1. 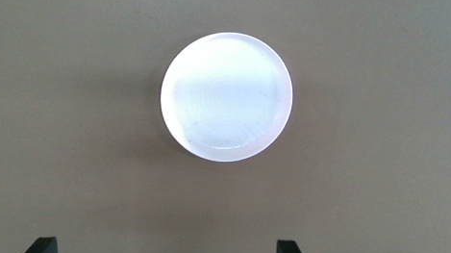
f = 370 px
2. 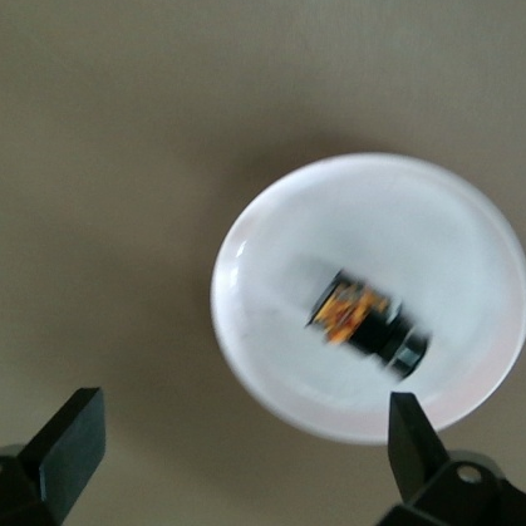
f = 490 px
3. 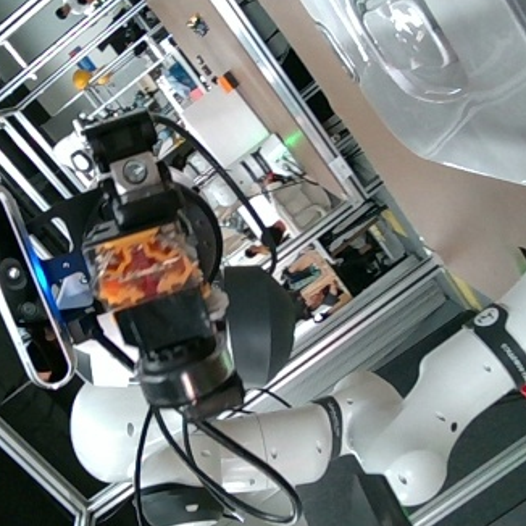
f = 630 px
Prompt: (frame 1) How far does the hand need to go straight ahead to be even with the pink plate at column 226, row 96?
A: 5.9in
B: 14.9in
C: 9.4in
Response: B

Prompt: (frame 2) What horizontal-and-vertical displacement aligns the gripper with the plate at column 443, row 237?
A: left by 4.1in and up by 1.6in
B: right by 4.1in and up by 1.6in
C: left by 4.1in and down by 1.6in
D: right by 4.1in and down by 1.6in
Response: B

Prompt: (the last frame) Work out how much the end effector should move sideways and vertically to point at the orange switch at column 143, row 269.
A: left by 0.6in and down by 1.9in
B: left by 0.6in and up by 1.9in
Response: B

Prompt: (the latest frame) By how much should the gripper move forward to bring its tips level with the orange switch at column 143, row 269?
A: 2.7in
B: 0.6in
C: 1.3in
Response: A

